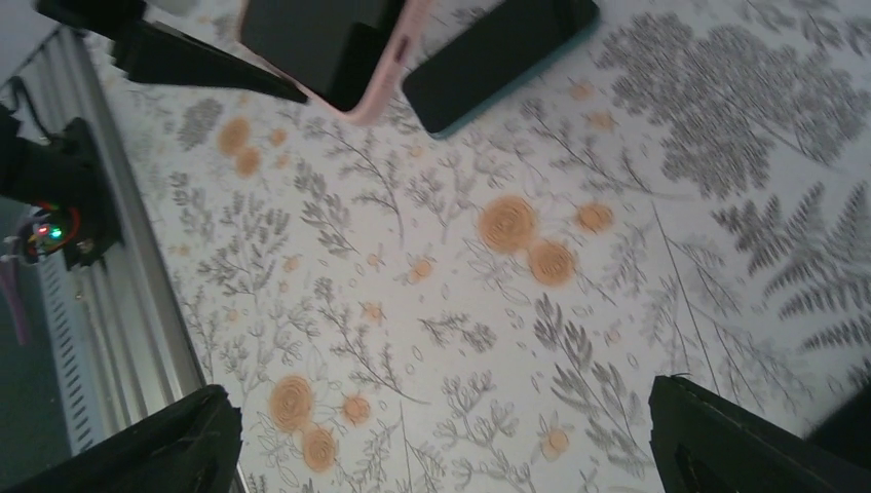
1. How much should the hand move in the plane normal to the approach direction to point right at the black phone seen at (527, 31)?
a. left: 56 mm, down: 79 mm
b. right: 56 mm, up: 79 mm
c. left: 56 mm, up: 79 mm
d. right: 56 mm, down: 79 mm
b. right: 56 mm, up: 79 mm
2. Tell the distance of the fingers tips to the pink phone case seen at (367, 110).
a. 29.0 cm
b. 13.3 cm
b. 13.3 cm
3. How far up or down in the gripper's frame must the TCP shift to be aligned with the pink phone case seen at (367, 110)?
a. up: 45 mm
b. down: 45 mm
a. up: 45 mm
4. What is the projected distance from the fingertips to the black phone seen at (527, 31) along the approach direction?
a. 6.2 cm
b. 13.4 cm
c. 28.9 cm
c. 28.9 cm
